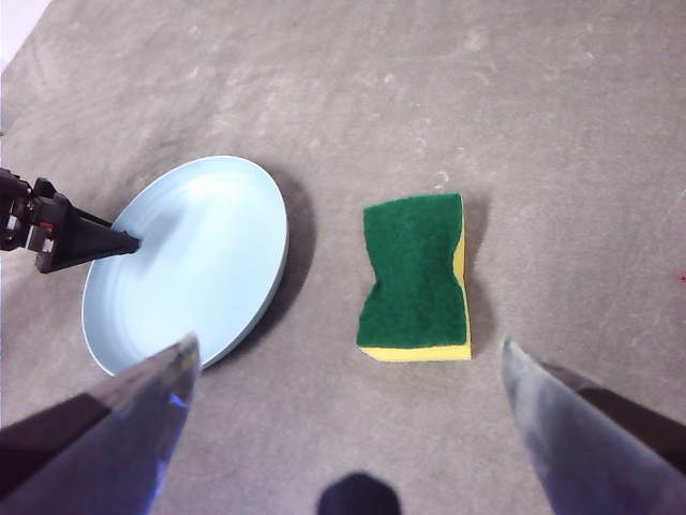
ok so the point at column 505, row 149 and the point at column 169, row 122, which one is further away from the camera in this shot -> point at column 169, row 122
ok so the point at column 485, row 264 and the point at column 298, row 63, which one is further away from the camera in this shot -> point at column 298, row 63
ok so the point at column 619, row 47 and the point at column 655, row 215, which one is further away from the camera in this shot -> point at column 619, row 47
